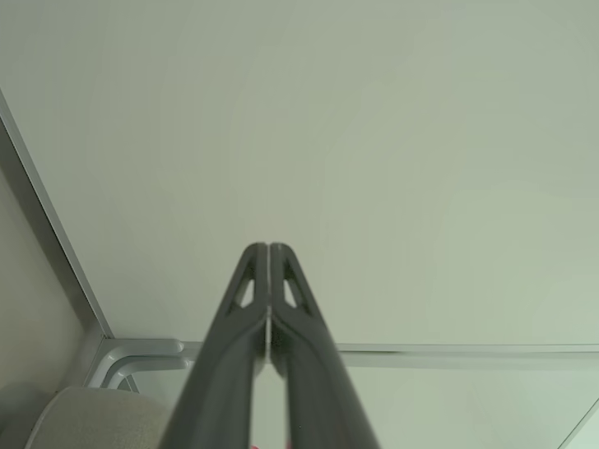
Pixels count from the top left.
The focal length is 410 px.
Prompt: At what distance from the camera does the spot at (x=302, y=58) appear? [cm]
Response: It's about 52.4 centimetres away.

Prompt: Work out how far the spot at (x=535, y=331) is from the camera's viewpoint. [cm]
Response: It's 84.5 centimetres away.

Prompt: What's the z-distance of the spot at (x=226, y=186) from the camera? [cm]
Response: Somewhere near 63.3 centimetres.

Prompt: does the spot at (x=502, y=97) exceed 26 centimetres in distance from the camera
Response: Yes

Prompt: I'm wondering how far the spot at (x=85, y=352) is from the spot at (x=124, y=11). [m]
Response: Close to 0.744 metres.

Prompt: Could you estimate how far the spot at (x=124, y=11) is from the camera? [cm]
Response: Maybe 48.2 centimetres.

